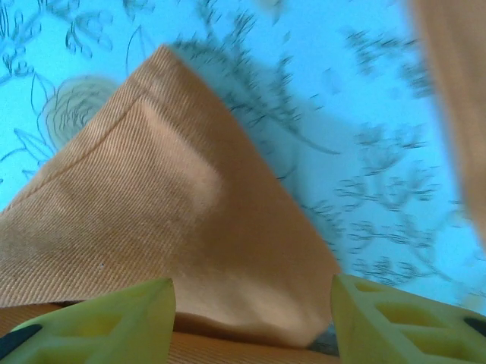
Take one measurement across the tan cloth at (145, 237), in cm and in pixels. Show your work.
True span ≈ 12.0 cm
Endpoints: (58, 153), (254, 342)
Span in the image = sqrt((254 - 58)^2 + (342 - 153)^2) = 272 px
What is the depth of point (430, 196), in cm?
15.1
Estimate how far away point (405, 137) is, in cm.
14.3
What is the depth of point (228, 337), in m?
0.14
